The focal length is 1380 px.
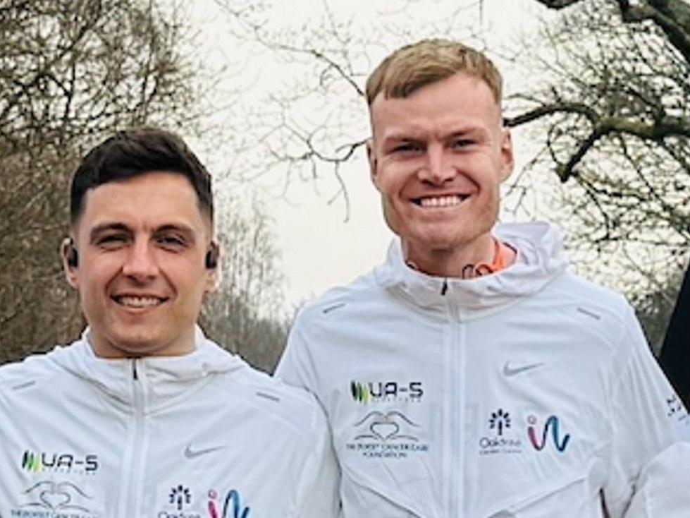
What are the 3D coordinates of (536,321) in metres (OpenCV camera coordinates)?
(0.44, 0.14, 3.20)

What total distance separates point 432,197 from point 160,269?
0.63 metres

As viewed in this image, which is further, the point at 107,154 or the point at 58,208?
the point at 58,208

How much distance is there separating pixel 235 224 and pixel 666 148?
17723 mm

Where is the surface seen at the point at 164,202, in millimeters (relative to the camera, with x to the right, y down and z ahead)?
(-404, -125, 3074)

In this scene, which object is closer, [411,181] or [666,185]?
[411,181]

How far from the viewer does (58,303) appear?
13.8 meters

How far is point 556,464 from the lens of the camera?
3097 mm

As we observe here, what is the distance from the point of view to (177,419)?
310cm

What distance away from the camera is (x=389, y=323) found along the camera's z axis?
3.27m

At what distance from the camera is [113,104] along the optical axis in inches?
520

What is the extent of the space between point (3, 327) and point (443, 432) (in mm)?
10751

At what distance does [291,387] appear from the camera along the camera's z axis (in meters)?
3.32

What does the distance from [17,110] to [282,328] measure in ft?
59.1

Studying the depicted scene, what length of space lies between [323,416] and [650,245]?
12226 mm

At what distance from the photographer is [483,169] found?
10.3ft

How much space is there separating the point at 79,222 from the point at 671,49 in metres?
12.9

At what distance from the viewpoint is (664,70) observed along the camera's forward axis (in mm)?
15048

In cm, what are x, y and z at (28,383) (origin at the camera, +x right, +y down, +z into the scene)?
(-74, 29, 320)

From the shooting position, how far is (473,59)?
3.23 m

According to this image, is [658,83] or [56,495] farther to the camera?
[658,83]
